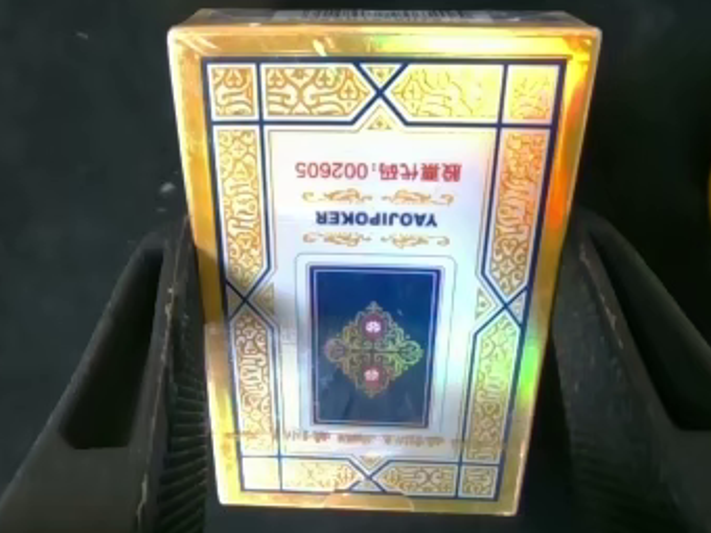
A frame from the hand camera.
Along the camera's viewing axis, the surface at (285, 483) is 129 mm out.
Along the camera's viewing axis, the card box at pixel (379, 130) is 96 mm out.
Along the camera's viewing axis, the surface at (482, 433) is 123 mm out.
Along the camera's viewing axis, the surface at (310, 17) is 98 mm out.
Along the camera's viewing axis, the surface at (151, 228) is 193 mm out.
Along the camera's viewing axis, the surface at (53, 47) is 177 mm out.
